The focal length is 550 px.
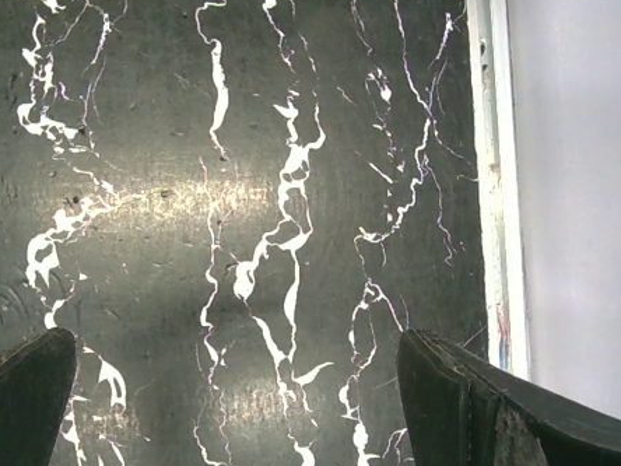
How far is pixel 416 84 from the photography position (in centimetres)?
32.4

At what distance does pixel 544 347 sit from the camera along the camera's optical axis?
1.197 ft

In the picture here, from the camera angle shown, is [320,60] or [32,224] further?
[320,60]

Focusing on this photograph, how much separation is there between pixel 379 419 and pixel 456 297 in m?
0.08

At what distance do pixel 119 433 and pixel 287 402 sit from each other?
0.09 metres

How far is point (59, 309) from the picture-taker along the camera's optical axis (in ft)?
0.90

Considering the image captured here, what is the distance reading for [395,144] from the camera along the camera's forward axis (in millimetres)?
320

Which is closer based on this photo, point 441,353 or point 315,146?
point 441,353

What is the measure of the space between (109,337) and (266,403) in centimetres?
9.2

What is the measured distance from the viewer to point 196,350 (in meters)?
0.29

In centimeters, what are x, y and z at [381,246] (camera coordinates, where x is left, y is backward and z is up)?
(-3.9, -31.5, -0.8)

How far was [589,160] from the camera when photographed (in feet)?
1.06

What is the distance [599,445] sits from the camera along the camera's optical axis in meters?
0.07

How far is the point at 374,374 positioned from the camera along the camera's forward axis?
311mm

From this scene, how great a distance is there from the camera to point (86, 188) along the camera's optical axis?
28.1cm

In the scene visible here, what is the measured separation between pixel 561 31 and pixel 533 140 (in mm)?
63

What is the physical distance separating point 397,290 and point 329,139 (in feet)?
0.30

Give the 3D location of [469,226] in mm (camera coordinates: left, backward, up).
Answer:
(-91, -328, 4)

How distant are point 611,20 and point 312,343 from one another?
9.02 inches

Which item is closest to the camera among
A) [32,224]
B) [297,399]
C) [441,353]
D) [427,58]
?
[441,353]

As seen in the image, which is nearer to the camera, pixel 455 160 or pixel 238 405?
pixel 238 405

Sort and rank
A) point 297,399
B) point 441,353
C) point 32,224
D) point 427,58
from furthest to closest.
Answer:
1. point 427,58
2. point 297,399
3. point 32,224
4. point 441,353

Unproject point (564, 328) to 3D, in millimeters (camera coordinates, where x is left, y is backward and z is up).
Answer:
(-157, -349, -59)
